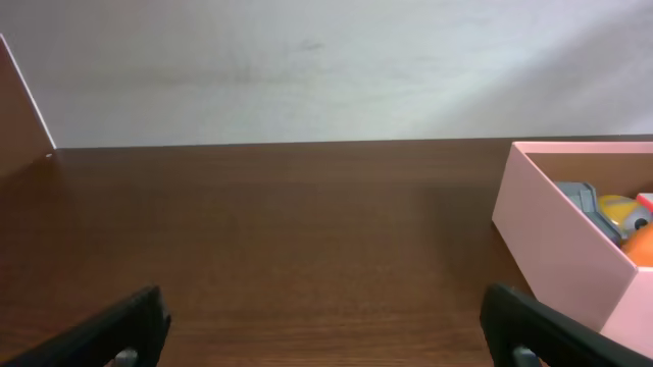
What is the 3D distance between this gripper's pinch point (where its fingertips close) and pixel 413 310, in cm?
22.6

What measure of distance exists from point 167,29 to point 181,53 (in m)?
0.041

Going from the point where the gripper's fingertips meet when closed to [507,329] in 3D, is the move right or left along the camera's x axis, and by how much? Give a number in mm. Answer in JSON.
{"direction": "right", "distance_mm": 46}

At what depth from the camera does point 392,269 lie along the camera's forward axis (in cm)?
33.5

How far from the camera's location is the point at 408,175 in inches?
19.77

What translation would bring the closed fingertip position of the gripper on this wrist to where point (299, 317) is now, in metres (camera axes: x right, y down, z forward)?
(-0.024, 0.083, 0.196)

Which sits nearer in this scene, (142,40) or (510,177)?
(510,177)

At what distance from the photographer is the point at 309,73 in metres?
0.574

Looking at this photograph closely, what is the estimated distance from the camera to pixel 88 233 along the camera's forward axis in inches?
16.02

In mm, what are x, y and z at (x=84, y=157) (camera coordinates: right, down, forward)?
(-457, -51, 615)

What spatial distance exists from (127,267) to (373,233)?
0.274 meters

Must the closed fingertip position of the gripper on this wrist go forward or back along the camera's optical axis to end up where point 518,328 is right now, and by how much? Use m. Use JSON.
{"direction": "back", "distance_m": 0.018}

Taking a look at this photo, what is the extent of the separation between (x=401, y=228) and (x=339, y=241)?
0.076 m

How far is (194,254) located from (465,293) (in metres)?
0.284

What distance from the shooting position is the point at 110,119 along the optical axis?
0.628 meters

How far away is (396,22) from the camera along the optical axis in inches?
20.82

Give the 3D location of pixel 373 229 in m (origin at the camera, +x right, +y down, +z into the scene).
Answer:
(0.054, 0.054, 0.392)

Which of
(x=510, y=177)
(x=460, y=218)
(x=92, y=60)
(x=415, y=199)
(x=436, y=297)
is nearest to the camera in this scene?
(x=436, y=297)

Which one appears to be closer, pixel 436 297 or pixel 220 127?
pixel 436 297

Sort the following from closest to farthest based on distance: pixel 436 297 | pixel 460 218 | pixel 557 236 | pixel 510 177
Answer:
pixel 557 236 → pixel 436 297 → pixel 510 177 → pixel 460 218

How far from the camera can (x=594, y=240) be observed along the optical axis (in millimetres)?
226

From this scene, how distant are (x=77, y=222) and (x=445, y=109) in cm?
59.5

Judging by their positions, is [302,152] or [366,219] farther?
[302,152]

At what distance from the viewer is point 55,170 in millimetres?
567

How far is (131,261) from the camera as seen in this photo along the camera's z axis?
14.23 inches

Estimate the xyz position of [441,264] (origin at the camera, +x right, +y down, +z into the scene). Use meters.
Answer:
(0.116, 0.082, 0.339)

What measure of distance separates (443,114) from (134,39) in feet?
1.813
